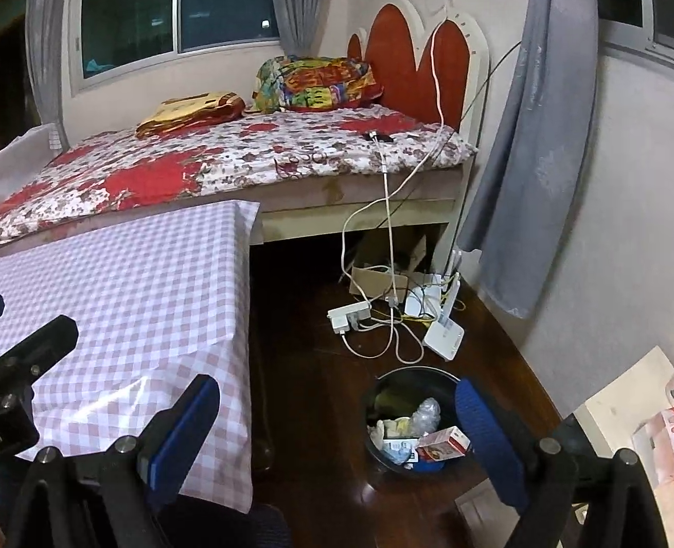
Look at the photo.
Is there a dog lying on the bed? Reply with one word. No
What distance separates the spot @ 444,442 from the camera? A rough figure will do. 483 mm.
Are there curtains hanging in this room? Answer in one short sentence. Yes, grey curtains are hanging in the room.
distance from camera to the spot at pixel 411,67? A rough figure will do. 1070 mm.
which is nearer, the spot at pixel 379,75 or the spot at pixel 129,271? The spot at pixel 129,271.
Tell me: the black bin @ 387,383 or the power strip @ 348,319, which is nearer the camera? The black bin.
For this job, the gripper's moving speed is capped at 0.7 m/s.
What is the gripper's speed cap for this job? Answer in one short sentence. The gripper's speed is capped at 0.7 m/s.
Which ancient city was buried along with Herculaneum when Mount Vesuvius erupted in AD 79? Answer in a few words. The city of Pompeii
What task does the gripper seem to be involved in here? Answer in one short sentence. It seems to be tidying the room, perhaps putting rubbish into the bin or handling the bin.
